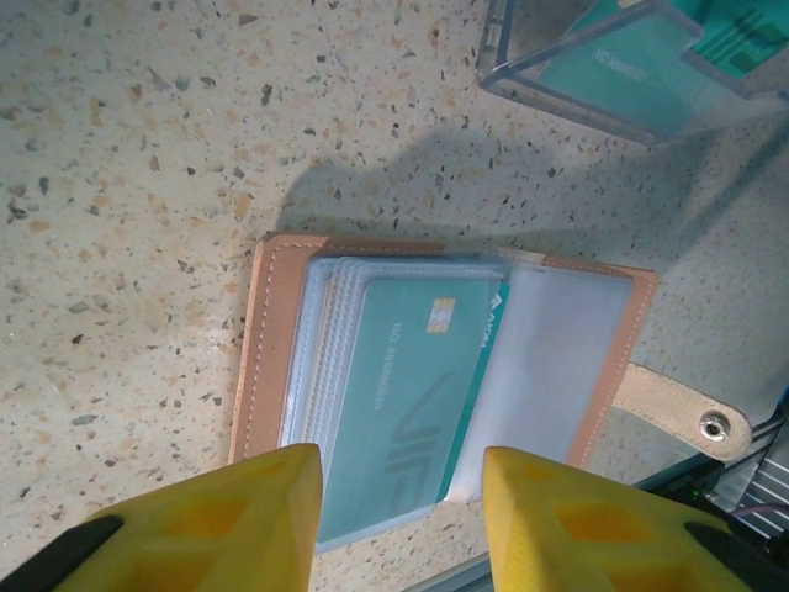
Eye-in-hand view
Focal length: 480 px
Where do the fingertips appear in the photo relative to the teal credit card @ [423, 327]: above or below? The fingertips appear below the teal credit card @ [423, 327] in the photo.
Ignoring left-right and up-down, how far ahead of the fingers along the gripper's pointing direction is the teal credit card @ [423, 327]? Still 4.9 centimeters.
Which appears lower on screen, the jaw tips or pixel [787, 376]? The jaw tips are lower in the image.
